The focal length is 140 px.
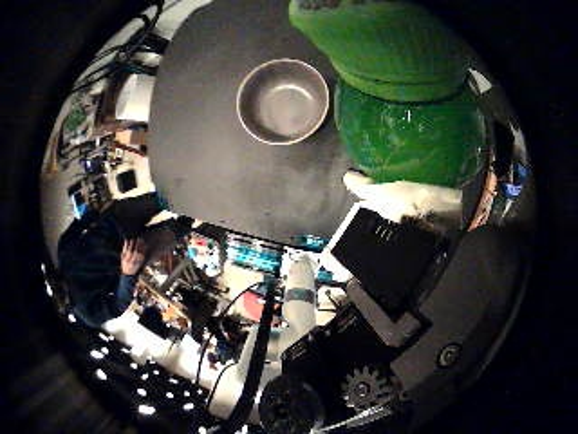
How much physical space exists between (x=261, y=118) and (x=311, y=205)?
0.205 m

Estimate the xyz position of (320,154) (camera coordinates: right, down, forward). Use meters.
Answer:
(0.068, -0.118, 0.256)

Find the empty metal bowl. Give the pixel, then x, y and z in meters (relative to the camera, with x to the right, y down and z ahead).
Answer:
(282, 102), at (-0.006, -0.211, 0.216)

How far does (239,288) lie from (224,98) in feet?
9.517

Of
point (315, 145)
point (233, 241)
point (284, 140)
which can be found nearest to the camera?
point (284, 140)

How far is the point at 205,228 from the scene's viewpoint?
136.1 centimetres

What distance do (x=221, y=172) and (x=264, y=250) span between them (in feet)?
1.009

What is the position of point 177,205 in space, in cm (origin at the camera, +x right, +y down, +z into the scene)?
(-34.0, -2.9, 36.6)

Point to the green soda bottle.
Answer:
(407,109)

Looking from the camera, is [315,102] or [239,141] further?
[239,141]

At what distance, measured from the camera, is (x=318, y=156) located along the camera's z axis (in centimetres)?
25.8

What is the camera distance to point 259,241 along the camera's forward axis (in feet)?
1.568

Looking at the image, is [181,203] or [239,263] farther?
[239,263]

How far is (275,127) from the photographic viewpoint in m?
0.233

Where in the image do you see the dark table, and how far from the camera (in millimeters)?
(208, 172), 308 millimeters

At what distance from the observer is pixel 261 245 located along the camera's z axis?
1.580 feet

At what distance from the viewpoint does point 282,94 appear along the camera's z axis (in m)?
0.210

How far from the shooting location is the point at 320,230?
12.76 inches

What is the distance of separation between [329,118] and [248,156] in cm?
18.3

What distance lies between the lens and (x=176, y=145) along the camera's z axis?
0.289m
